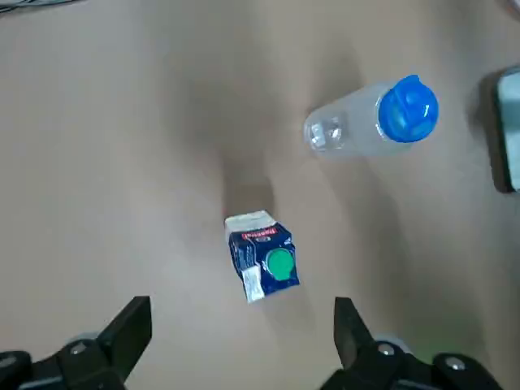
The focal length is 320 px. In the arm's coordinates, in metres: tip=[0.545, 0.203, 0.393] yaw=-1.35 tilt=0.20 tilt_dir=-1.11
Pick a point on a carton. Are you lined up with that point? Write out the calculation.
Carton: pixel (262, 258)
Spot straight below the gripper: (216, 211)
Offset right in the picture ≈ 0.044 m
Offset up in the picture ≈ -0.036 m
Picture right, in the arm's axes = (cos(yaw), sin(yaw)) = (cos(-1.35), sin(-1.35)) = (0.219, -0.976)
Picture up, in the arm's axes = (-sin(yaw), cos(yaw)) = (0.976, 0.219)
Move = offset right · picture right + offset up · picture up = 0.044 · (0.219, -0.976) + (-0.036) · (0.976, 0.219) = (-0.025, -0.051) m
Goal = tip + move = (0.545, 0.203) + (-0.025, -0.051) = (0.520, 0.152) m
Length of the move = √((-0.025)² + (-0.051)²) = 0.057 m
Lined up (within 0.02 m)? 0.057 ≥ 0.02, so no
